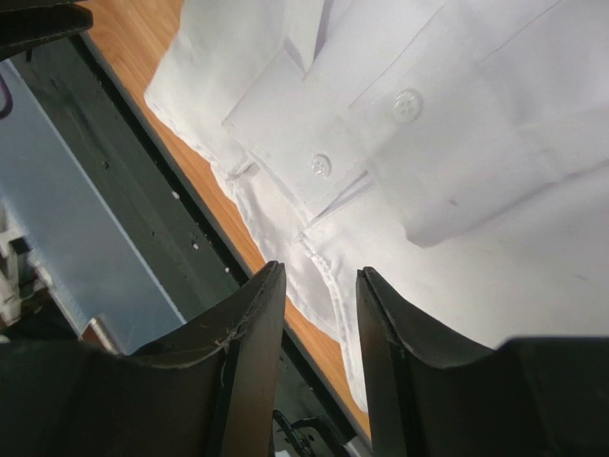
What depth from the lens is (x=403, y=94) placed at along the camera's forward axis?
0.169 metres

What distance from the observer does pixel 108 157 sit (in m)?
0.373

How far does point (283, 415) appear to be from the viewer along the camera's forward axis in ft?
1.154

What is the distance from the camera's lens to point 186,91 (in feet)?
0.869

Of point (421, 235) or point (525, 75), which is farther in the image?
point (421, 235)

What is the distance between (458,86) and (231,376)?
135mm

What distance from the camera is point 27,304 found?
2.997ft

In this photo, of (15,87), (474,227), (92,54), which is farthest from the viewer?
(15,87)

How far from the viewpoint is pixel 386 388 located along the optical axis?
0.075 m

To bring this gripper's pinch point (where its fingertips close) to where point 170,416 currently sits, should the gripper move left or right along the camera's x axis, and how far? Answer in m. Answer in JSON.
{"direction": "left", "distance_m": 0.022}

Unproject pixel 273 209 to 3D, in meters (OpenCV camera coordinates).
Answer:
(-0.019, -0.012, 0.255)

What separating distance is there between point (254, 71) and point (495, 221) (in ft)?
0.471

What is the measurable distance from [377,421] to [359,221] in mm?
132

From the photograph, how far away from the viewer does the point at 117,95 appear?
1.078 feet

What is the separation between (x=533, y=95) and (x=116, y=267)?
17.90 inches

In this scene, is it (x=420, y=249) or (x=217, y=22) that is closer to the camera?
(x=420, y=249)

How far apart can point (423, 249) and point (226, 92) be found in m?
0.143

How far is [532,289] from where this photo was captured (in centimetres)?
16.5

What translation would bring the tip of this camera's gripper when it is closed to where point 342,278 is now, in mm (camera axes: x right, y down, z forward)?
(17, 12, 89)

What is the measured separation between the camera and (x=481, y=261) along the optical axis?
0.576 feet

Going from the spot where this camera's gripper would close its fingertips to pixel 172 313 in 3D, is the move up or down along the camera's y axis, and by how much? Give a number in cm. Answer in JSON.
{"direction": "down", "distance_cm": 6.9}

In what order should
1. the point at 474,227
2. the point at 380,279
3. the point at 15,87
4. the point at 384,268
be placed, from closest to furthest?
1. the point at 380,279
2. the point at 474,227
3. the point at 384,268
4. the point at 15,87

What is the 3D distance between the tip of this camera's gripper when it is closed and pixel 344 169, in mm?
75

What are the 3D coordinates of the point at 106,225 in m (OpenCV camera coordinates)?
(-0.209, -0.003, 0.439)

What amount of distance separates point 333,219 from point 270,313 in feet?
0.389

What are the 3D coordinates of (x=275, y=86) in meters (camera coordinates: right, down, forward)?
(-0.015, -0.074, 0.214)

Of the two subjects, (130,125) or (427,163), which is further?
(130,125)
